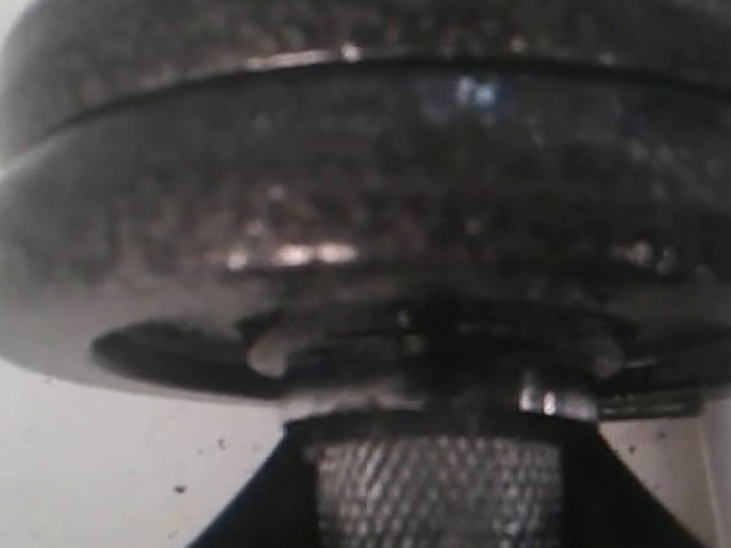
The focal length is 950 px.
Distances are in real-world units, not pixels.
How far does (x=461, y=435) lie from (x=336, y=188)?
3.2 cm

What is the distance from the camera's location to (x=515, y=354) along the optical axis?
0.083 metres

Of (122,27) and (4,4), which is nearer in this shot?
(122,27)

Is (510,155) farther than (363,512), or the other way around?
(363,512)

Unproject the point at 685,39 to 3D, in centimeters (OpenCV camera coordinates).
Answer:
(2.1, -1.6, 6.2)

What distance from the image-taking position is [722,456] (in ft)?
0.495

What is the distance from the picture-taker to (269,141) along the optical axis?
61 millimetres

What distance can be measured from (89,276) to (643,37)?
0.136 feet

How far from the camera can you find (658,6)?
0.061m

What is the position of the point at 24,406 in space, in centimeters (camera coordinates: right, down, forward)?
(-5.7, 2.2, 16.5)

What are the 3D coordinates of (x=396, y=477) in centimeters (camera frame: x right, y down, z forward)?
(0.3, 1.8, 8.4)

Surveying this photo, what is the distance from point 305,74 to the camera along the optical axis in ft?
0.200

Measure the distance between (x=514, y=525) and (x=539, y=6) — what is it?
4.6 cm

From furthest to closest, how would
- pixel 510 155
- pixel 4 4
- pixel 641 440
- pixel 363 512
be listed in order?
pixel 4 4 → pixel 641 440 → pixel 363 512 → pixel 510 155

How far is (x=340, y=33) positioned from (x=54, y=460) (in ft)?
0.398

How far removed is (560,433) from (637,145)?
0.117 feet

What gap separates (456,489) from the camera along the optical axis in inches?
3.27

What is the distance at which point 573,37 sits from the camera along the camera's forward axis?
59 mm

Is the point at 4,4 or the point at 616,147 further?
the point at 4,4

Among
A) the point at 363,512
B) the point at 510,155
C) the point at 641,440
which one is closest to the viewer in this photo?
the point at 510,155

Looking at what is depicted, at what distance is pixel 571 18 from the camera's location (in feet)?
0.195

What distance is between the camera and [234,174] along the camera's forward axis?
0.202 feet
